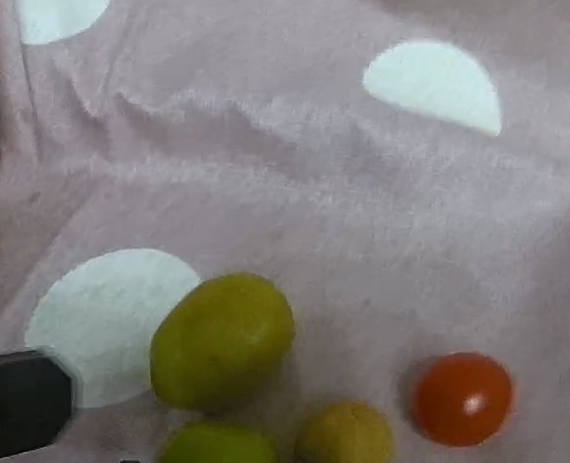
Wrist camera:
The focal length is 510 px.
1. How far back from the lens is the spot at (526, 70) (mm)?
around 229 mm
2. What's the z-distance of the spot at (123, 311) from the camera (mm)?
around 176 mm
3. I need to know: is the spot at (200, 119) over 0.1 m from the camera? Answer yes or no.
yes
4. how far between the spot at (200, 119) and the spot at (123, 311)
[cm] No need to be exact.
around 9 cm
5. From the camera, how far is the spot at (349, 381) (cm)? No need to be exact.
around 15 cm
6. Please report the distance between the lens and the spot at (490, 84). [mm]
around 234 mm
